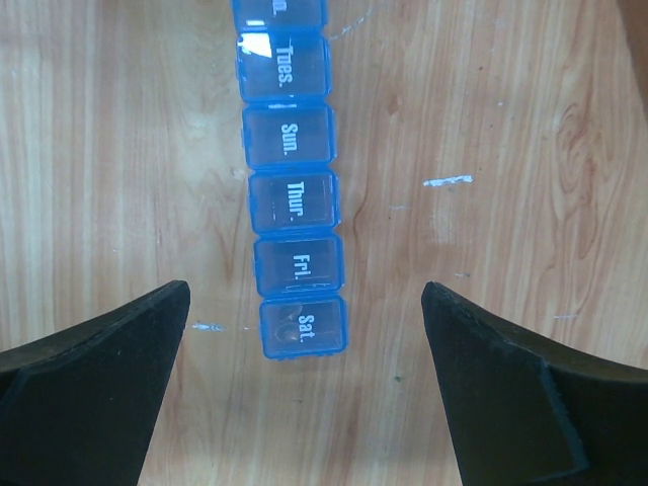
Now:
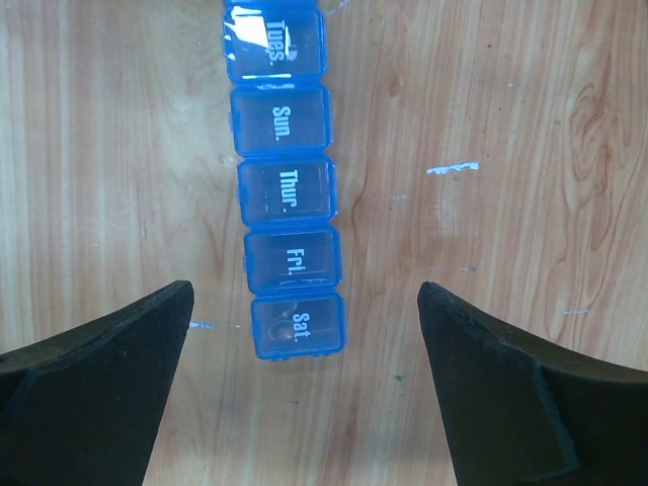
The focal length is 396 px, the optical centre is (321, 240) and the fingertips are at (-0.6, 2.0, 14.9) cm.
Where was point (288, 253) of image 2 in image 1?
[294, 259]
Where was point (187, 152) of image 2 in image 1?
[201, 165]
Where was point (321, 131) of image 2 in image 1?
[326, 146]
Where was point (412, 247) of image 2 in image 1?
[410, 254]
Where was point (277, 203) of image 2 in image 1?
[285, 212]
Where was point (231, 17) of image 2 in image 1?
[243, 43]
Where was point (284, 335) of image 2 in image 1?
[289, 337]
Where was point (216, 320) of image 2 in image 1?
[225, 322]
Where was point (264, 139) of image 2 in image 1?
[273, 153]
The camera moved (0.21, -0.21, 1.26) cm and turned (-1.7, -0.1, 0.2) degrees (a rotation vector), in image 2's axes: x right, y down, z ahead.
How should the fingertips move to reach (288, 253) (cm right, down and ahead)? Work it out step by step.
Match in image 1: (294, 259)
Lens distortion: small
With the camera's turn undone = (294, 259) rotated by (1.7, 0.1, -0.2) degrees = (295, 247)
Disparity in x = 295 - 288 = 7 px, too small to triangulate
Estimated depth ≈ 16.2 cm
Right of the camera = (x - centre x) * depth / focal length = (288 - 321) * 16.2 / 396 = -1.4 cm
Down from the camera = (y - centre y) * depth / focal length = (253 - 240) * 16.2 / 396 = 0.5 cm
Offset = (right, down, depth) - fingertips = (-1.4, 0.5, 16.2) - (-0.6, 2.0, 14.9) = (-0.8, -1.5, 1.3) cm
Between the fingers? no
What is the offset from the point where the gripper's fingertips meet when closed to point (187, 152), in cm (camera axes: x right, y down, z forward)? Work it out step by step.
Match in image 1: (201, 165)
Lens distortion: small
With the camera's turn undone = (201, 165) rotated by (1.7, 0.1, -0.2) degrees = (201, 153)
Disparity in x = 201 - 187 = 14 px
Pixels from centre = 201 - 321 = -120 px
Depth = (focal length * move right - pixels from centre * move ahead) / disparity = (396 * 0.21 - (-120) * 1.26) / 14 = (83.16 - (-151.2)) / 14 = 234.36 / 14 = 16.7 cm
Right of the camera = (x - centre x) * depth / focal length = (187 - 321) * 16.7 / 396 = -5.7 cm
Down from the camera = (y - centre y) * depth / focal length = (152 - 240) * 16.7 / 396 = -3.7 cm
Offset = (right, down, depth) - fingertips = (-5.7, -3.7, 16.7) - (-0.6, 2.0, 14.9) = (-5.1, -5.7, 1.8) cm
Between the fingers? no
